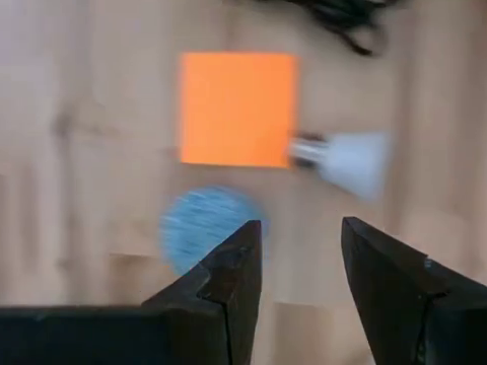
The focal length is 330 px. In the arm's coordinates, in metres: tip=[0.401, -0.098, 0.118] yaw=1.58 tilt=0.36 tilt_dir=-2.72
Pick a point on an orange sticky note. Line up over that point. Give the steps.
Orange sticky note: pixel (238, 108)
Going straight down, the gripper lands at: (310, 204)
Offset right in the image ≈ -0.049 m
Offset up in the image ≈ 0.064 m
Image right, in the arm's axes = (cos(yaw), sin(yaw)) = (cos(1.58), sin(1.58)) = (-0.009, 1.000)
Image up, in the arm's axes = (-sin(yaw), cos(yaw)) = (-1.000, -0.009)
Move = offset right × image right + offset up × image up = -0.049 × (-0.009, 1.000) + 0.064 × (-1.000, -0.009) = (-0.064, -0.050) m
Goal = tip + move = (0.401, -0.098) + (-0.064, -0.050) = (0.337, -0.148) m
Length of the move = √((-0.064)² + (-0.050)²) = 0.081 m
Lined up to begin with (within 0.02 m)? 0.081 ≥ 0.02, so no
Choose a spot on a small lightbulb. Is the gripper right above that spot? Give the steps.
Small lightbulb: pixel (352, 163)
Going straight down, the gripper lands at: (310, 204)
Offset right in the image ≈ 0.024 m
Offset up in the image ≈ 0.027 m
Image right, in the arm's axes = (cos(yaw), sin(yaw)) = (cos(1.58), sin(1.58)) = (-0.009, 1.000)
Image up, in the arm's axes = (-sin(yaw), cos(yaw)) = (-1.000, -0.009)
Move = offset right × image right + offset up × image up = 0.024 × (-0.009, 1.000) + 0.027 × (-1.000, -0.009) = (-0.027, 0.024) m
Goal = tip + move = (0.401, -0.098) + (-0.027, 0.024) = (0.374, -0.074) m
Length of the move = √((-0.027)² + 0.024²) = 0.036 m
Lined up (within 0.02 m)? 0.036 ≥ 0.02, so no
